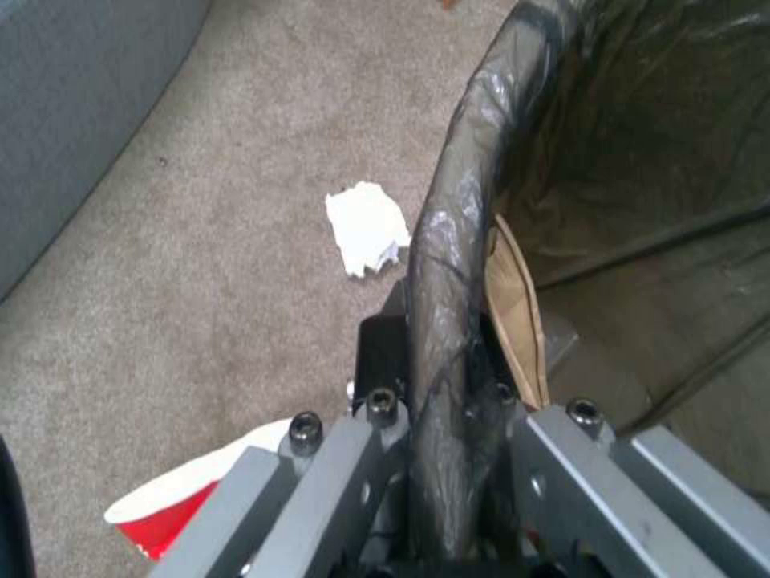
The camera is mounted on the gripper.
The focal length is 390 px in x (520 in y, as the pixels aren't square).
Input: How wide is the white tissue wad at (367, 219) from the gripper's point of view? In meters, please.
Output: Approximately 0.091 m.
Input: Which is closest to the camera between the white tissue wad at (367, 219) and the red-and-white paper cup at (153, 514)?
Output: The red-and-white paper cup.
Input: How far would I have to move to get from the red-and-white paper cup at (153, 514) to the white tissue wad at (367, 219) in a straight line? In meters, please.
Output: Approximately 0.328 m.
